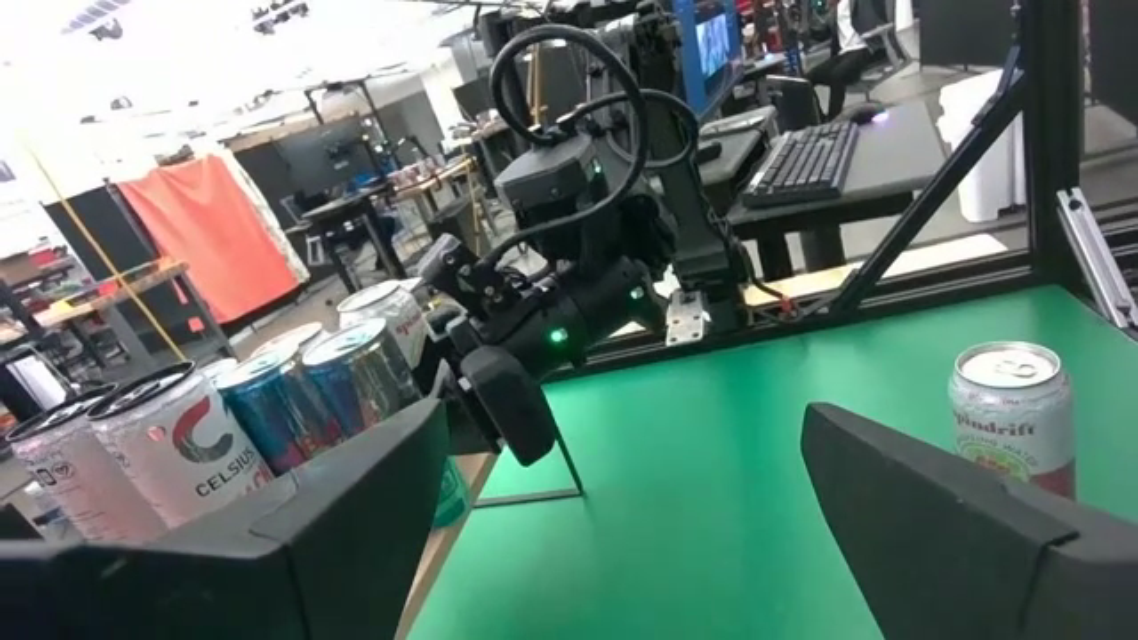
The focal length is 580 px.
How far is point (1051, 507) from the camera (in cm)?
6.5
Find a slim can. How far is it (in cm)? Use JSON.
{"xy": [1009, 388], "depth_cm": 34.8}
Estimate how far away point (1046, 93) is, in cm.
55.5
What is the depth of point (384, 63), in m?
4.954
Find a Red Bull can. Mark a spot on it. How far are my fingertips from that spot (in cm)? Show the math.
Where the fingertips would meet: at (627, 426), depth ≈ 11.0 cm
Red Bull can: at (358, 370), depth ≈ 35.7 cm
Forward = object depth - fingertip depth = 35.7 - 11.0 = 24.7 cm
Right of the fingertips ≈ -14.4 cm
Down from the fingertips ≈ 0.9 cm
Distance = √(forward² + right² + down²) = √(24.7² + (-14.4)² + 0.9²) = 28.6 cm
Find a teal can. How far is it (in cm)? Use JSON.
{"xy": [452, 505], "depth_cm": 37.4}
